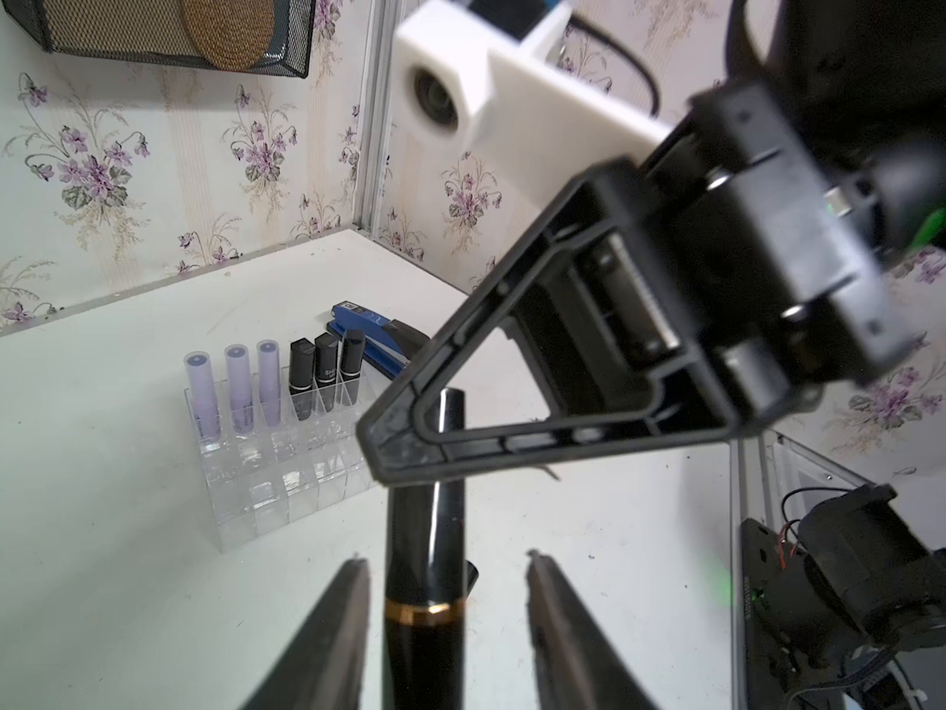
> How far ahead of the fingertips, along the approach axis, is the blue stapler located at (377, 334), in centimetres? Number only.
37.4
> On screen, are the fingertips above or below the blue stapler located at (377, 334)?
below
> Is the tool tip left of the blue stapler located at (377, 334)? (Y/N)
N
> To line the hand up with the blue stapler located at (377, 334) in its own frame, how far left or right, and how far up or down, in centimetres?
8.8 left / 11.3 down
